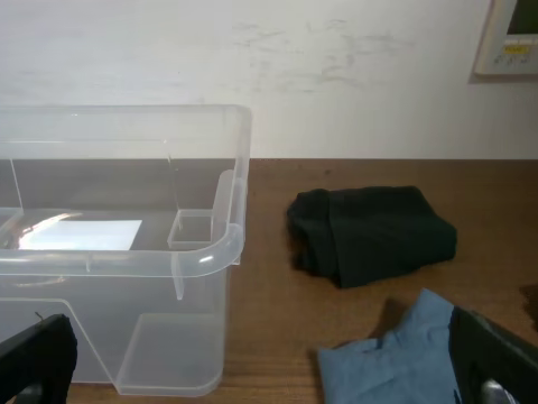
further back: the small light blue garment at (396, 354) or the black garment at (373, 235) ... The black garment.
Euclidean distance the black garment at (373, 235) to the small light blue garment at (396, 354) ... 12.8 cm.
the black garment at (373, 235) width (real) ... 16.8 cm.
